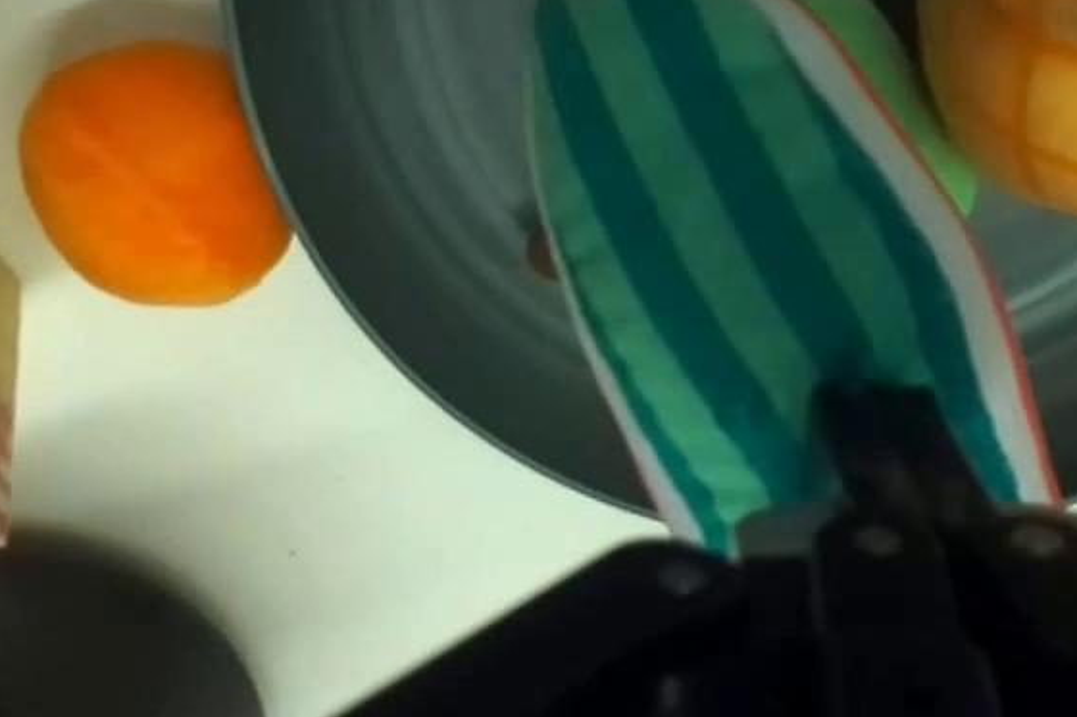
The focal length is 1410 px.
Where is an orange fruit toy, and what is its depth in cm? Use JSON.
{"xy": [154, 173], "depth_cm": 27.8}
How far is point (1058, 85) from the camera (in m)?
0.225
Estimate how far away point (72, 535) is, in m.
0.363
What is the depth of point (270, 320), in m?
0.337
